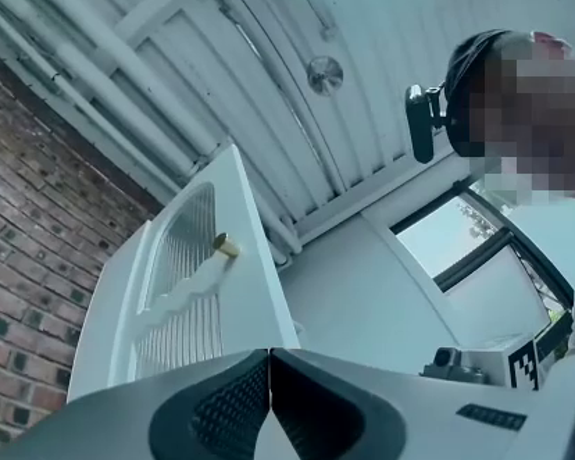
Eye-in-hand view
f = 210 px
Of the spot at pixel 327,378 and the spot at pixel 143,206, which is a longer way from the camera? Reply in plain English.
The spot at pixel 143,206 is further.

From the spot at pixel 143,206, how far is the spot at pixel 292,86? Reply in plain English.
Just about 1.15 m.

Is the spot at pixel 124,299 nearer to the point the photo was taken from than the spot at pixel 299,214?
Yes.

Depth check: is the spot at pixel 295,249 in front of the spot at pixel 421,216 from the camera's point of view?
Yes.

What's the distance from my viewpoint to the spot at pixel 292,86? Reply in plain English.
Around 1.24 m.

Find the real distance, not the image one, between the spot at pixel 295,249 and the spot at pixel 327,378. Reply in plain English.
Somewhere around 1.50 m.

